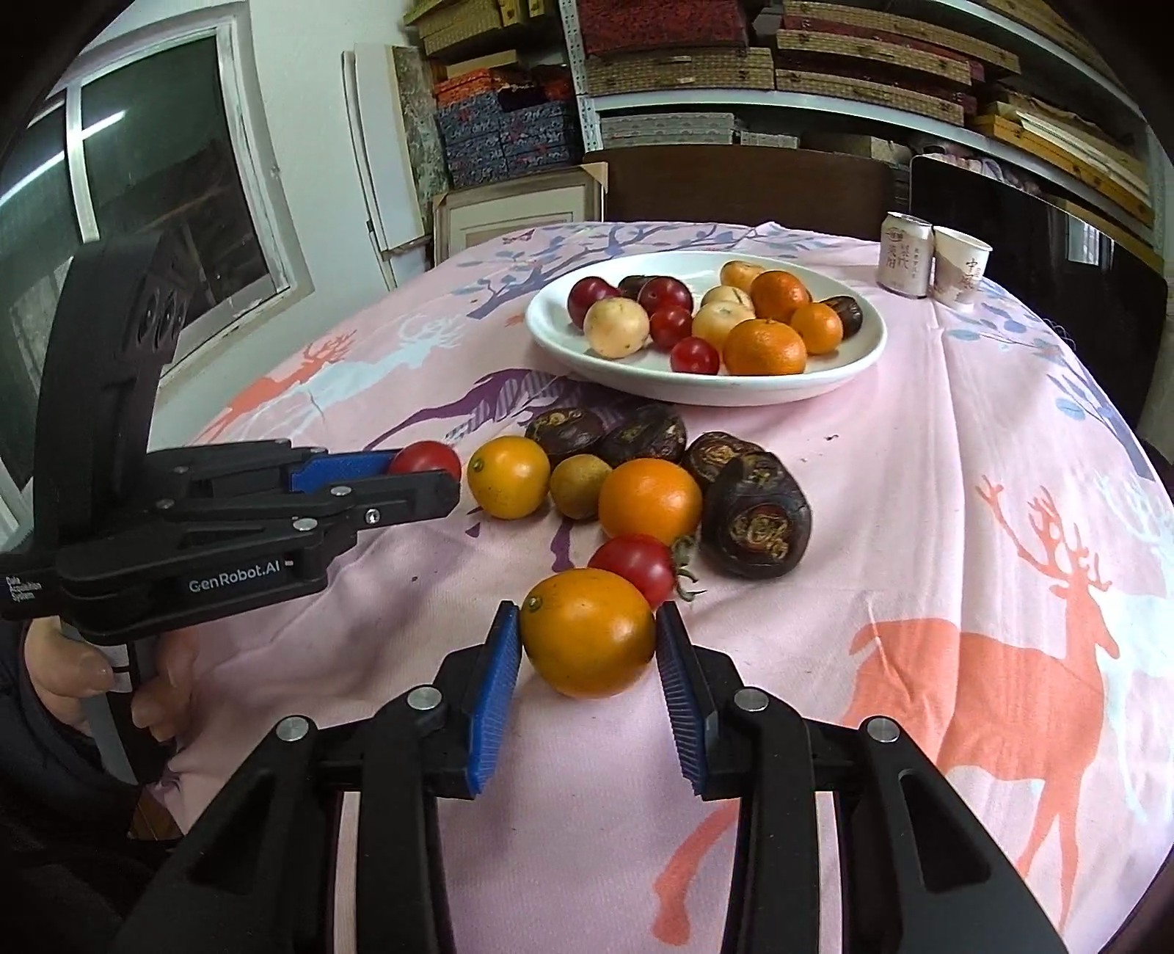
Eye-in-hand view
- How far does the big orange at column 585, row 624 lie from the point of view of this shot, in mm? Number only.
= 105
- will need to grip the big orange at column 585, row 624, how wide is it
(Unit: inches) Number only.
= 1.3
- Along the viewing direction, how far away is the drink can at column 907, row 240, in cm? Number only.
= 32.8
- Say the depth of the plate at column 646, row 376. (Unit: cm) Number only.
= 21.3
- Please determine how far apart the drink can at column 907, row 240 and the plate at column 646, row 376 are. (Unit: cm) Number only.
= 39.0
